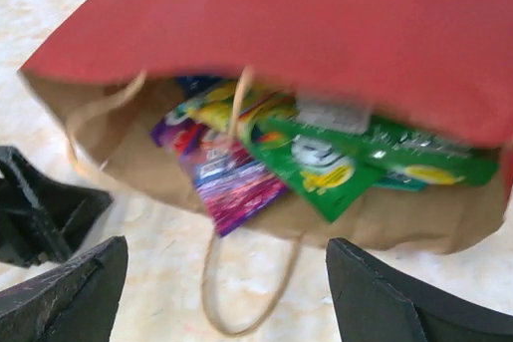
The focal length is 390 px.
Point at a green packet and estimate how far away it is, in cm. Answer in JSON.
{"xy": [396, 148], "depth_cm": 25.4}
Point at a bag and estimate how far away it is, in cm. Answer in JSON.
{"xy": [427, 38], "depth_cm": 21.2}
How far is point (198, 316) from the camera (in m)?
0.314
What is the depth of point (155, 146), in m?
0.396
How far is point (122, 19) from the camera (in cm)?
28.6
